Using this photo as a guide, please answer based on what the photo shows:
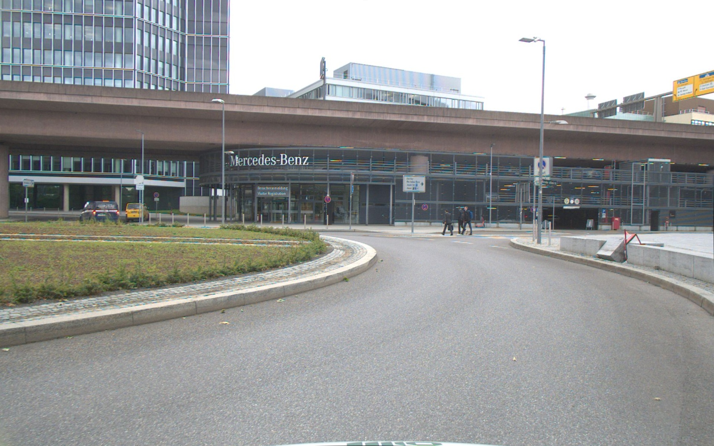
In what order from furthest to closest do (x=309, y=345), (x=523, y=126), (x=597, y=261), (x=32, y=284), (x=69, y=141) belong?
(x=523, y=126) → (x=69, y=141) → (x=597, y=261) → (x=32, y=284) → (x=309, y=345)

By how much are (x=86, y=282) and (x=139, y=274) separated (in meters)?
0.87

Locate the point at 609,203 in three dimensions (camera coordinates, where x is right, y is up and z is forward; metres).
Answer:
(27.12, 1.61, 66.06)

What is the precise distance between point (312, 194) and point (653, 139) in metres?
42.3

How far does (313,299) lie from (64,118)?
56.7 m

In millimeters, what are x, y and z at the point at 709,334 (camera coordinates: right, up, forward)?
(4597, -1456, 7970)

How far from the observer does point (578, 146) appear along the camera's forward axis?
7087 centimetres

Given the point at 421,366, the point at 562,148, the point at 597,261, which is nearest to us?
the point at 421,366

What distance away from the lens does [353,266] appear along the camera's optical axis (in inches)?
517

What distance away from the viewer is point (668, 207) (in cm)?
6803

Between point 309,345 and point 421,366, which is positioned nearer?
point 421,366

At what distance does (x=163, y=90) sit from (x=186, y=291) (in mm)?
51153

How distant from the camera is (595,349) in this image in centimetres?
688

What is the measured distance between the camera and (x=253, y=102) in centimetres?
5784

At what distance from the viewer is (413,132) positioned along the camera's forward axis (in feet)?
216

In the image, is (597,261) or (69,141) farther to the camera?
(69,141)

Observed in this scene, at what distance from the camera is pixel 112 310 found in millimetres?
7820

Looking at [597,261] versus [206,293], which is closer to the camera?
[206,293]

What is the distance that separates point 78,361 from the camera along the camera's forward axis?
19.0 ft

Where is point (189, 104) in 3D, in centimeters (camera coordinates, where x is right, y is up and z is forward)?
(-1637, 1035, 5654)

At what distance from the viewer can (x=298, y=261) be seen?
13.6 metres

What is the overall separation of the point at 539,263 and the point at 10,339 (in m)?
14.9

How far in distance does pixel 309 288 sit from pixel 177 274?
2.20 metres
